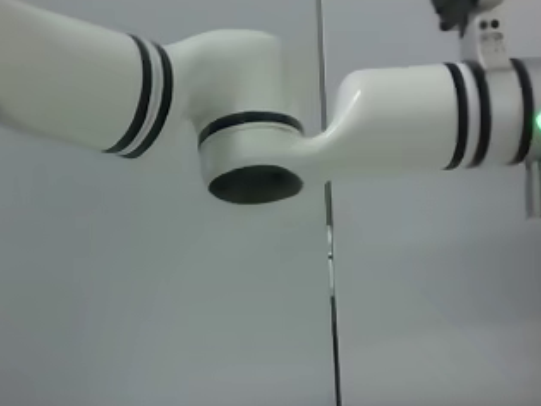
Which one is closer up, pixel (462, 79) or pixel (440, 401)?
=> The nearer one is pixel (462, 79).
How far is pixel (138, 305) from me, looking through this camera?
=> Roughly 81cm from the viewpoint.
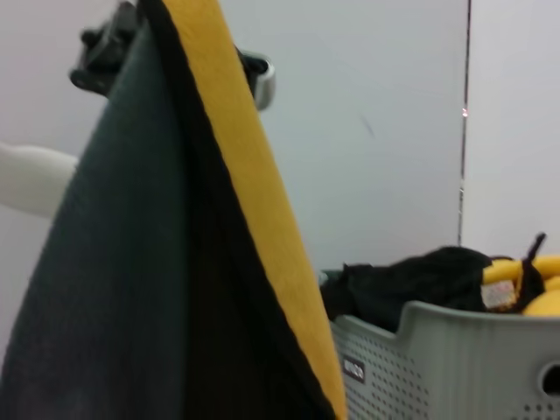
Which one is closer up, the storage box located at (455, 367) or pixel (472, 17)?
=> The nearer one is the storage box located at (455, 367).
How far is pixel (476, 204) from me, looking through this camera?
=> Roughly 84cm from the viewpoint.
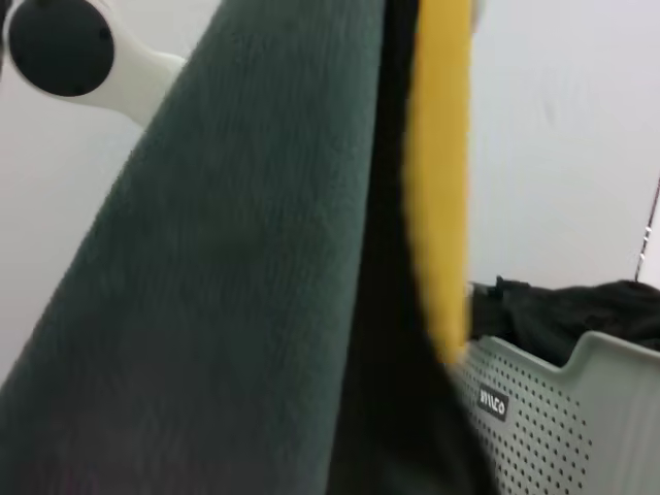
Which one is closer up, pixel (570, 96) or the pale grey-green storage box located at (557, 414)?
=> The nearer one is the pale grey-green storage box located at (557, 414).
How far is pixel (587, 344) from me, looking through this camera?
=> Roughly 45cm from the viewpoint.
